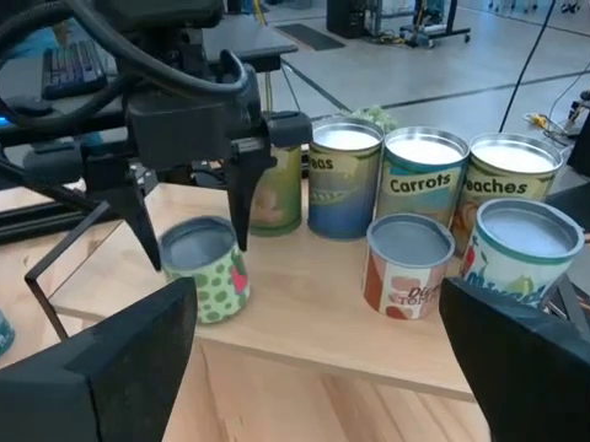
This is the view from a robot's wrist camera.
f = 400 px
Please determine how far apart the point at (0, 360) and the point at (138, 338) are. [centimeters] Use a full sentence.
In the real scene, the point at (0, 360) and the point at (138, 338) are separated by 51.4 centimetres, point to point.

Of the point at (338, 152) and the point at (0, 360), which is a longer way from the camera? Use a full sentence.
For the point at (338, 152) versus the point at (0, 360), the deeper object is the point at (0, 360).

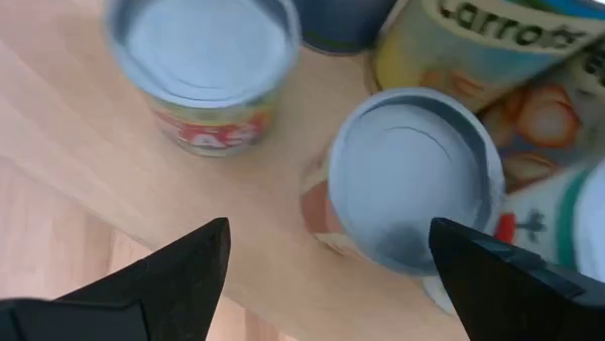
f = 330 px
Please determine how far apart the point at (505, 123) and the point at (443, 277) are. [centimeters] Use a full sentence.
In the real scene, the point at (505, 123) and the point at (443, 277) are separated by 10.0 centimetres, point to point.

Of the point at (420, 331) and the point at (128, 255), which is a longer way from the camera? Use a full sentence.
For the point at (420, 331) versus the point at (128, 255), the deeper object is the point at (128, 255).

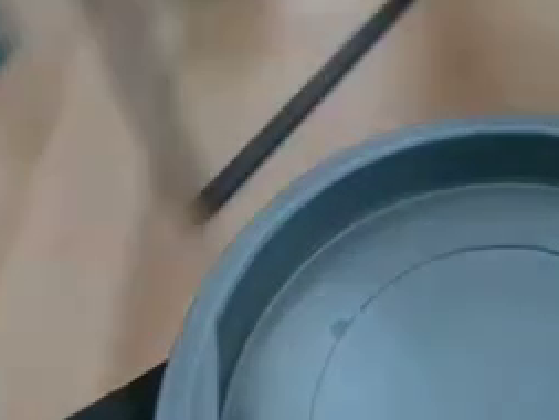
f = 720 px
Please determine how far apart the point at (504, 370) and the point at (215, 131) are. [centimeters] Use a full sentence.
In the real scene, the point at (504, 370) and the point at (215, 131) are separated by 24.4 centimetres, point to point.

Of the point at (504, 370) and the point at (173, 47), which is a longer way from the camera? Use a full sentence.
For the point at (504, 370) versus the point at (173, 47), the deeper object is the point at (173, 47).

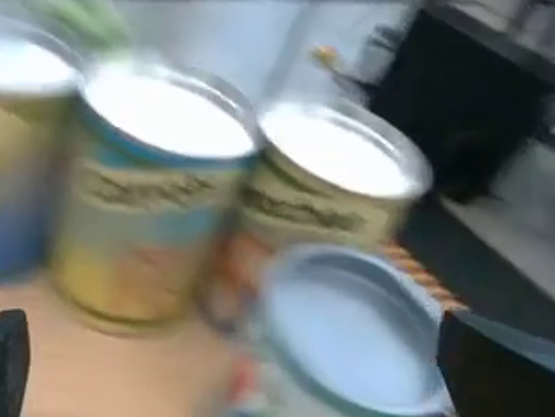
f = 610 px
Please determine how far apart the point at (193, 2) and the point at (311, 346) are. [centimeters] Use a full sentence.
In the real scene, the point at (193, 2) and the point at (311, 346) are separated by 329.7 centimetres, point to point.

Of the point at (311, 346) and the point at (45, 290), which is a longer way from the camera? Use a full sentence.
For the point at (311, 346) versus the point at (45, 290), the deeper object is the point at (45, 290).

